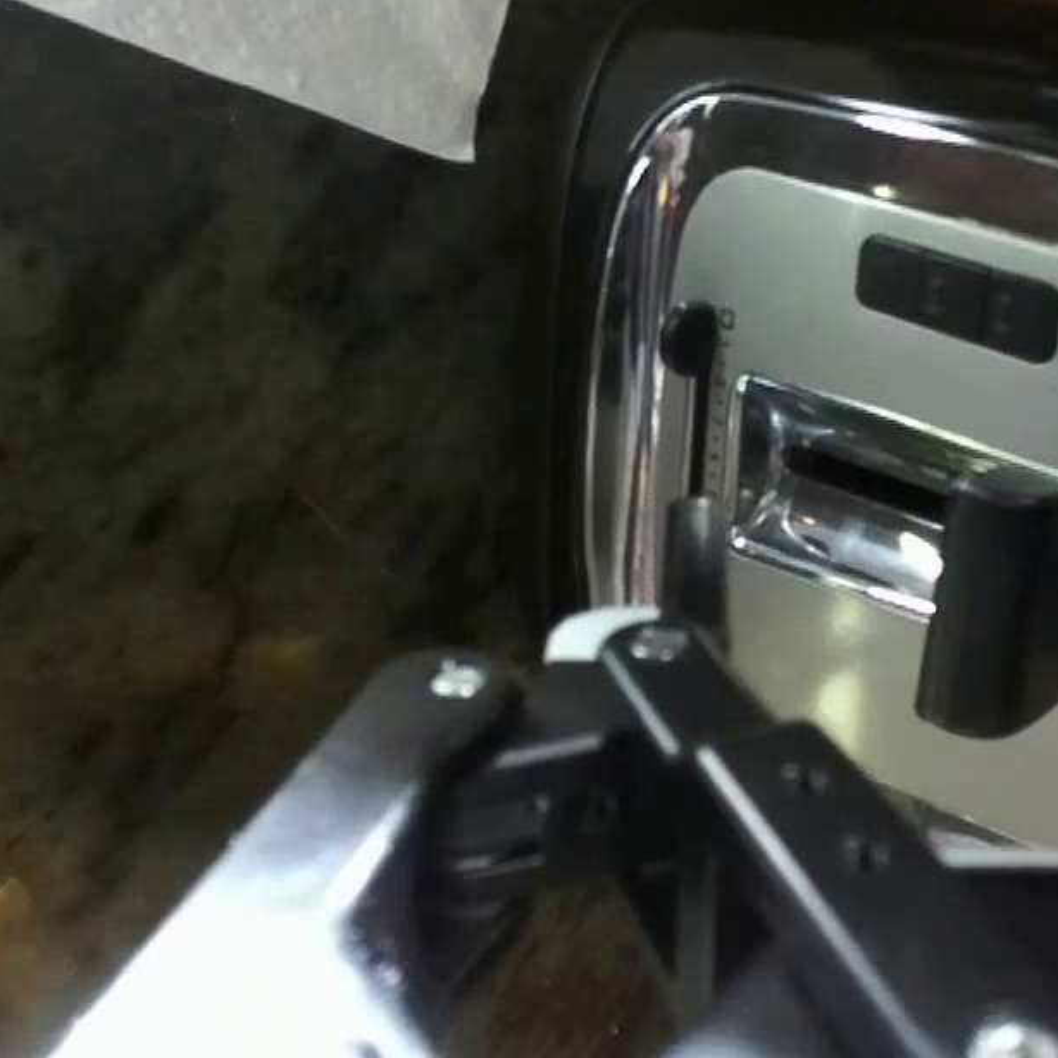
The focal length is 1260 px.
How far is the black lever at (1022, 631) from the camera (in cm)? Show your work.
Real size ≈ 3.6 cm
Endpoints: (1006, 735), (1048, 478)
Size in the image = √((1048 - 1006)² + (735 - 478)²) = 260 px
Depth = focal length · real size / size in the image = 1260 · 3.6 / 260 = 17.4 cm
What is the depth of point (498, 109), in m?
0.254
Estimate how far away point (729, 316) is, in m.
0.227
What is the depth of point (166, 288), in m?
0.218
